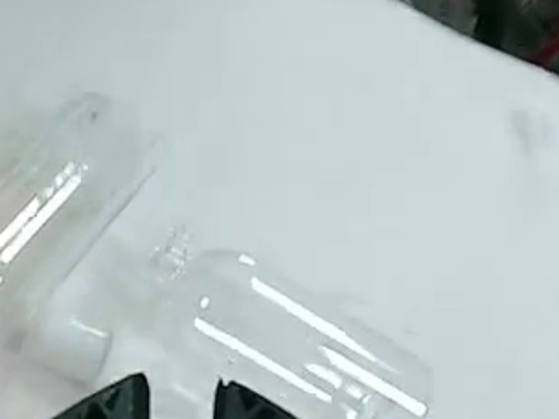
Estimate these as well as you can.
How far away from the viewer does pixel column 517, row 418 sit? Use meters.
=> 0.347m, roughly.
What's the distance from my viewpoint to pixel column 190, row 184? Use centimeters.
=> Around 32.6cm.
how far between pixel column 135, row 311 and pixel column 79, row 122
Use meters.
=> Somewhere around 0.080m.
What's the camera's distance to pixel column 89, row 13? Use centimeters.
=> Somewhere near 34.6cm.
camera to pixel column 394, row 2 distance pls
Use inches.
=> 17.9in, roughly.
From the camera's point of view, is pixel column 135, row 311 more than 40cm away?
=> No.
